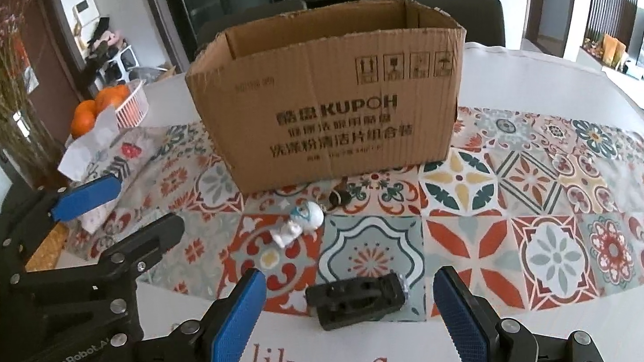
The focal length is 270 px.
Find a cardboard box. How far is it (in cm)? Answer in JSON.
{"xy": [350, 88], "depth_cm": 20.6}
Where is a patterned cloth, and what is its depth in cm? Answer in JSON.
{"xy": [545, 210], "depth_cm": 23.7}
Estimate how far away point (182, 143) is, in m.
0.39
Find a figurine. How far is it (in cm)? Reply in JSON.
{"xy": [308, 216], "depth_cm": 23.9}
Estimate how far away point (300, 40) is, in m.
0.29
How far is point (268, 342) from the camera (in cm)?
19.4
